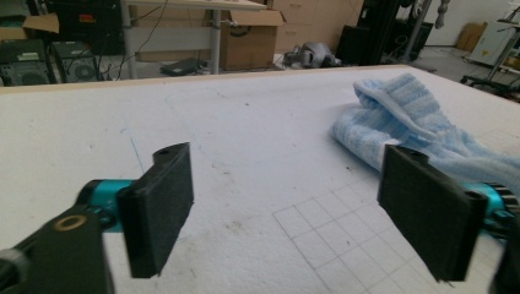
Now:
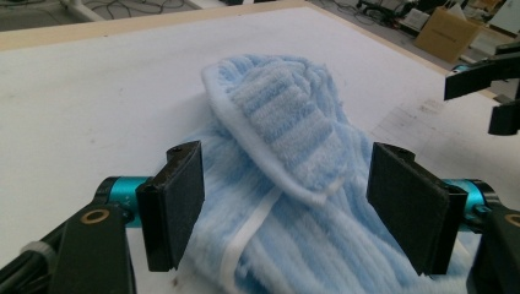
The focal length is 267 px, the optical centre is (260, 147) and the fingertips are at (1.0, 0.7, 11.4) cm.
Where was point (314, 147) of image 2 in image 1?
[429, 112]
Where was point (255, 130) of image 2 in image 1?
[394, 99]
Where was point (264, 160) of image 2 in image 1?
[399, 114]
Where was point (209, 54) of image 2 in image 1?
[343, 88]
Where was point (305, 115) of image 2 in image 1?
[423, 94]
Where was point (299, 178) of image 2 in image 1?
[420, 124]
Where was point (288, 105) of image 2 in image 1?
[413, 88]
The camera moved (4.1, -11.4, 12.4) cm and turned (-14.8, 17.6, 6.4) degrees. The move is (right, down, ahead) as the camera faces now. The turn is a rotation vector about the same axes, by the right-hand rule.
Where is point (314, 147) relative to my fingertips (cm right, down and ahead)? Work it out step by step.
Match in image 1: (429, 112)
Lens distortion: small
With the camera's turn undone = (429, 112) rotated by (14.8, -17.6, -6.4) degrees = (330, 33)
Parallax in y = 33 - 147 = -114 px
Pixels from centre = 33 - 147 = -114 px
Depth = (focal length × move down - pixels from centre × move ahead) / parallax = (267 × (-11.4) - (-114) × 12.4) / (-114) = (-3043.8 - (-1413.6)) / (-114) = -1630.2 / (-114) = 14.3 cm
Right of the camera = (x - centre x) × depth / focal length = (314 - 260) × 14.3 / 267 = 2.9 cm
Down from the camera = (y - centre y) × depth / focal length = (147 - 147) × 14.3 / 267 = 0.0 cm
From the fingertips = (right, down, depth) - fingertips = (2.9, 0.0, 14.3) - (1.0, 0.7, 11.4) = (1.9, -0.7, 2.9) cm
Would the fingertips close on that exact spot? no
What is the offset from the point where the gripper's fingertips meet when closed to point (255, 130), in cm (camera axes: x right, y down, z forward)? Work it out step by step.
Match in image 1: (394, 99)
Lens distortion: small
With the camera's turn undone = (394, 99) rotated by (14.8, -17.6, -6.4) degrees = (300, 21)
Parallax in y = 21 - 130 = -109 px
Pixels from centre = 21 - 147 = -126 px
Depth = (focal length × move down - pixels from centre × move ahead) / parallax = (267 × (-11.4) - (-126) × 12.4) / (-109) = (-3043.8 - (-1562.4)) / (-109) = -1481.4 / (-109) = 13.6 cm
Right of the camera = (x - centre x) × depth / focal length = (255 - 260) × 13.6 / 267 = -0.3 cm
Down from the camera = (y - centre y) × depth / focal length = (130 - 147) × 13.6 / 267 = -0.9 cm
From the fingertips = (right, down, depth) - fingertips = (-0.3, -0.9, 13.6) - (1.0, 0.7, 11.4) = (-1.3, -1.6, 2.2) cm
Would the fingertips close on that exact spot? no
